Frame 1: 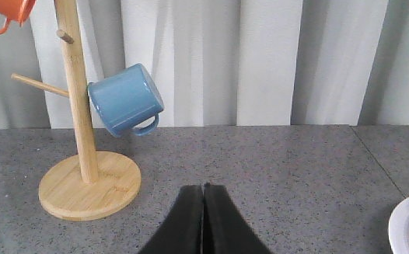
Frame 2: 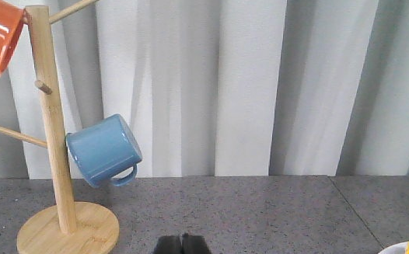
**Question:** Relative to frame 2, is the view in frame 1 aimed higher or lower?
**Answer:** Lower

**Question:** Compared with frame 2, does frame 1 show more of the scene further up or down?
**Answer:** Down

